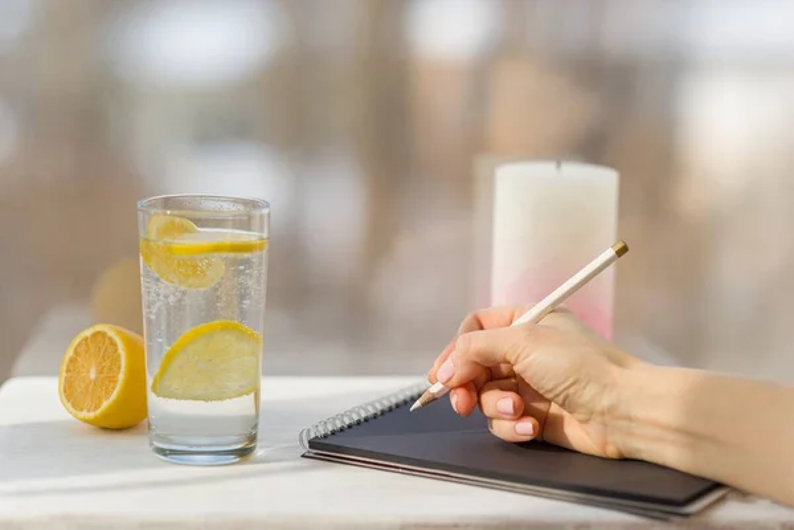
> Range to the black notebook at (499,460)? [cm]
about 84.3 cm
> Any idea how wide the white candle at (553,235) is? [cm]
about 7.0 cm
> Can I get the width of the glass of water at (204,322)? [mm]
about 56 mm
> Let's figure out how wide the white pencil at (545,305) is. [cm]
about 0.7 cm
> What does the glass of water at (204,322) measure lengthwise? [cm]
about 12.8 cm
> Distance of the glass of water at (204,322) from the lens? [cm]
about 85.2 cm
